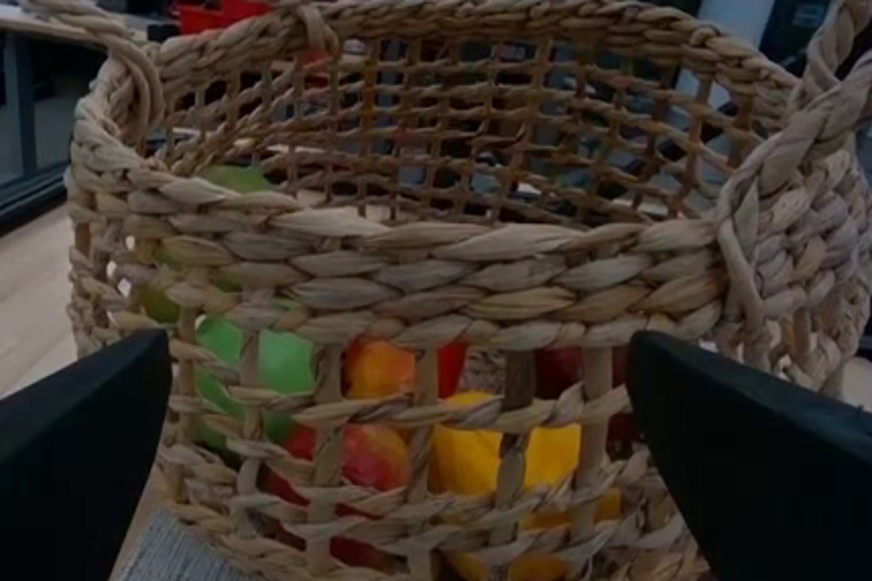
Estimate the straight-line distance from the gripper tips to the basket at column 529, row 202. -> approx. 29.1 cm
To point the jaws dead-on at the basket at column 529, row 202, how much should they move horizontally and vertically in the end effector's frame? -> 9.2 cm to the right; 4.9 cm down
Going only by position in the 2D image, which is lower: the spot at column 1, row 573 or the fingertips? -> the spot at column 1, row 573
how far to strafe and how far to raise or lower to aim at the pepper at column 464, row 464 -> 2.0 cm to the right; 6.0 cm down
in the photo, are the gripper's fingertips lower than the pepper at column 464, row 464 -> no
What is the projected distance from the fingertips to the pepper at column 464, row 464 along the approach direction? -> approx. 5.1 cm
